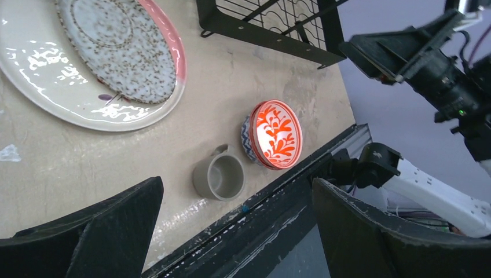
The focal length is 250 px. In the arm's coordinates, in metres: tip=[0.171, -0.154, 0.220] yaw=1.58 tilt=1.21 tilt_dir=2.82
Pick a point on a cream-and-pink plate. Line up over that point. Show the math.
Cream-and-pink plate: at (43, 66)
Where the gripper would land: (125, 191)
Offset right in the image ≈ -0.101 m
Offset up in the image ≈ 0.125 m
Image right, in the arm's axes = (cos(yaw), sin(yaw)) = (cos(1.58), sin(1.58)) = (-0.009, 1.000)
Image up, in the arm's axes = (-sin(yaw), cos(yaw)) = (-1.000, -0.009)
Move = offset right × image right + offset up × image up = -0.101 × (-0.009, 1.000) + 0.125 × (-1.000, -0.009) = (-0.124, -0.102) m
Target = tip + move = (0.171, -0.154) + (-0.124, -0.102) = (0.047, -0.256) m
Length of the move = √((-0.124)² + (-0.102)²) = 0.161 m
Lined up before moving (within 0.02 m)? 0.161 ≥ 0.02, so no
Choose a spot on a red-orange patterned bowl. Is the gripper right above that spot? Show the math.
Red-orange patterned bowl: at (277, 139)
Where the gripper would land: (125, 191)
Offset right in the image ≈ 0.242 m
Offset up in the image ≈ 0.104 m
Image right, in the arm's axes = (cos(yaw), sin(yaw)) = (cos(1.58), sin(1.58)) = (-0.009, 1.000)
Image up, in the arm's axes = (-sin(yaw), cos(yaw)) = (-1.000, -0.009)
Move = offset right × image right + offset up × image up = 0.242 × (-0.009, 1.000) + 0.104 × (-1.000, -0.009) = (-0.106, 0.241) m
Target = tip + move = (0.171, -0.154) + (-0.106, 0.241) = (0.065, 0.087) m
Length of the move = √((-0.106)² + 0.241²) = 0.263 m
Lined up (within 0.02 m)? 0.263 ≥ 0.02, so no
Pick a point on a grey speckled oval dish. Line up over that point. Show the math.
Grey speckled oval dish: at (113, 33)
Where the gripper would land: (125, 191)
Offset right in the image ≈ -0.044 m
Offset up in the image ≈ 0.191 m
Image right, in the arm's axes = (cos(yaw), sin(yaw)) = (cos(1.58), sin(1.58)) = (-0.009, 1.000)
Image up, in the arm's axes = (-sin(yaw), cos(yaw)) = (-1.000, -0.009)
Move = offset right × image right + offset up × image up = -0.044 × (-0.009, 1.000) + 0.191 × (-1.000, -0.009) = (-0.191, -0.046) m
Target = tip + move = (0.171, -0.154) + (-0.191, -0.046) = (-0.020, -0.200) m
Length of the move = √((-0.191)² + (-0.046)²) = 0.196 m
Lined up before moving (within 0.02 m)? 0.196 ≥ 0.02, so no
